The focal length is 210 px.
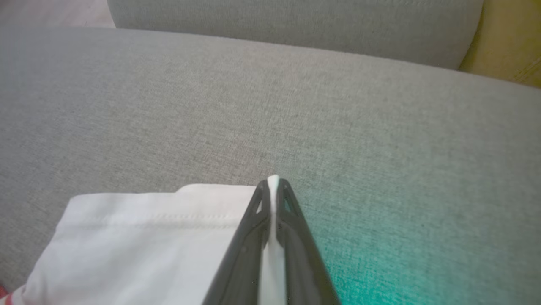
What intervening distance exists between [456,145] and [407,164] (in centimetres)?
3.1

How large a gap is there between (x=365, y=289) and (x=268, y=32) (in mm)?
304

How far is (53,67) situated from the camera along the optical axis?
188 millimetres

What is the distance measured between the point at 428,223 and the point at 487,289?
0.111 ft

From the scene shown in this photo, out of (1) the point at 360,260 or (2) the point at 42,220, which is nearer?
(1) the point at 360,260

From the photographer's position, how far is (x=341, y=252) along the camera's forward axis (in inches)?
3.64

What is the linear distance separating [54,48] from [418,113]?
339 mm

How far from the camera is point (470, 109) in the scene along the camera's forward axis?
0.388 feet

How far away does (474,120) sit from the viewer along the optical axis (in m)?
0.12

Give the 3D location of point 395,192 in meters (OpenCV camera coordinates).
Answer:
(0.061, 0.011, 0.101)

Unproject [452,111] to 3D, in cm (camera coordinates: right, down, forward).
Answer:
(10.8, -3.4, 11.9)

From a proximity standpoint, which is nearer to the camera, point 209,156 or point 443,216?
point 443,216

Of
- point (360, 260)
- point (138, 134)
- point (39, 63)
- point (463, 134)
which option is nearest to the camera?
point (360, 260)

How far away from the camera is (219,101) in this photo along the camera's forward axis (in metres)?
0.14

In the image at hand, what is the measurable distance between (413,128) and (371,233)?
0.07m

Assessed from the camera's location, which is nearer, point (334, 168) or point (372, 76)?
point (334, 168)

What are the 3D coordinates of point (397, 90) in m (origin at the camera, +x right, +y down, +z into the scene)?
(0.082, -0.051, 0.132)

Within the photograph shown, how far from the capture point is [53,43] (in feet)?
0.69

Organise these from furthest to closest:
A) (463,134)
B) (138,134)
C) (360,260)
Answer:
(138,134)
(463,134)
(360,260)

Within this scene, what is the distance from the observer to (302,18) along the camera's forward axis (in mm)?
255

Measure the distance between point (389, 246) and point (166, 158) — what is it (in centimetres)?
12.8

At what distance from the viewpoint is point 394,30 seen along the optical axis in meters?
0.24

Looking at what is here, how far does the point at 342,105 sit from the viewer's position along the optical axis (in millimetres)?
128
